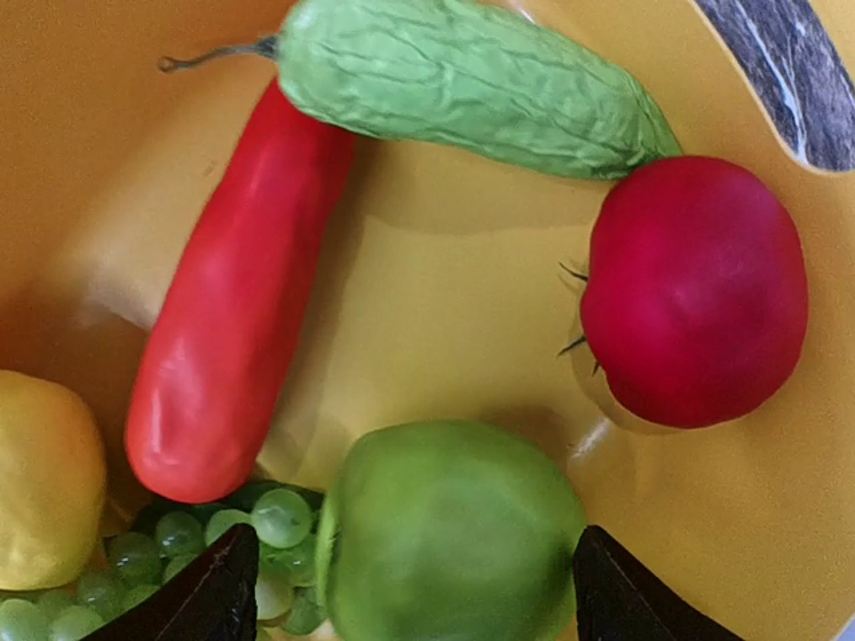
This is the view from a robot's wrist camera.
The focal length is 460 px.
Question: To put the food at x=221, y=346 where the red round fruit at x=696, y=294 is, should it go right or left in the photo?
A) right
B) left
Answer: A)

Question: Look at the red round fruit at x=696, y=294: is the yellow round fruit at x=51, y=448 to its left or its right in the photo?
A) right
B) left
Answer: B)

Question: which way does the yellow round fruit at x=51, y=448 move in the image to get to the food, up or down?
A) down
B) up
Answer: B)

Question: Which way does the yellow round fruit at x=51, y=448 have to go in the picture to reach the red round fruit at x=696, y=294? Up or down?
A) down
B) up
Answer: B)

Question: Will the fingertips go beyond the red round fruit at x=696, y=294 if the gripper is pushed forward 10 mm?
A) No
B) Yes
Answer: A)

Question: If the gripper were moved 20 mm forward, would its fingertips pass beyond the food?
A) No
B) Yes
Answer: A)

